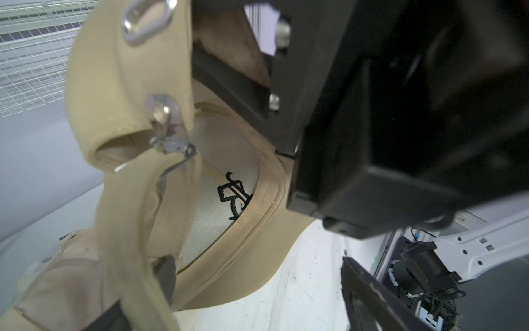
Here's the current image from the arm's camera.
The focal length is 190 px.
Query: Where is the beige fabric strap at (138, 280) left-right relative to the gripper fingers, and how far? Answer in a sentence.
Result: Centering the tool tip on the beige fabric strap at (138, 280) calls for a sideways translation of 1.6 inches to the left.
